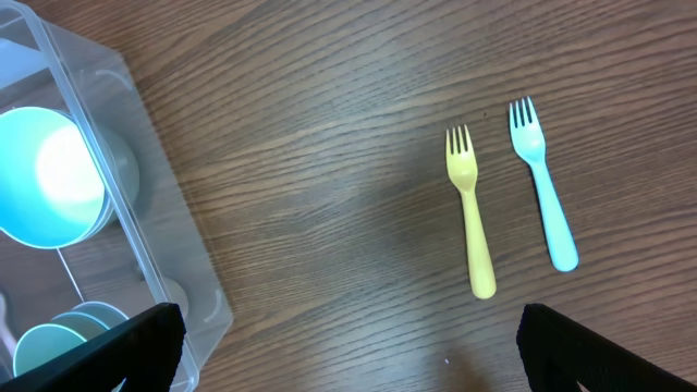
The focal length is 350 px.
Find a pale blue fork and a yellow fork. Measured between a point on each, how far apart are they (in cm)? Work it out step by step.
Pale blue fork: pixel (526, 130), depth ≈ 29.8 cm
Yellow fork: pixel (461, 159), depth ≈ 30.9 cm
Difference across the image ≈ 5.7 cm
Depth difference = 30.9 − 29.8 = 1.1 cm
Distance = √(difference across the image² + depth difference²) = √(5.7² + 1.1²) = 5.8 cm
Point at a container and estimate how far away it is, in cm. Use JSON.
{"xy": [63, 74], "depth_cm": 24.4}
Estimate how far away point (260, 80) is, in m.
0.327
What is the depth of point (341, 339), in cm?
35.7
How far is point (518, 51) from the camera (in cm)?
29.7
